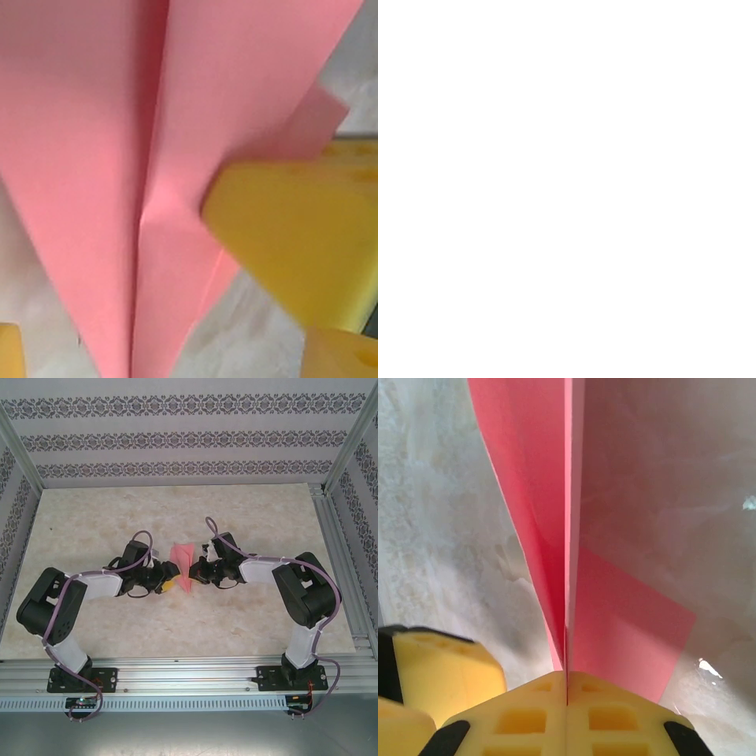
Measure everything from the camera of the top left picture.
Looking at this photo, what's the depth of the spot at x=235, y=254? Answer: 11.1 centimeters
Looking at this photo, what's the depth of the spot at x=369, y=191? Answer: 10.0 centimeters
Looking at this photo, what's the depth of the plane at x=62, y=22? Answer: 10.9 centimeters
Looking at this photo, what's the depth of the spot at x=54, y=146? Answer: 11.8 centimeters
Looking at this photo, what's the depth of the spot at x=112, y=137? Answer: 12.2 centimeters
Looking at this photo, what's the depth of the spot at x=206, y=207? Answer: 11.8 centimeters
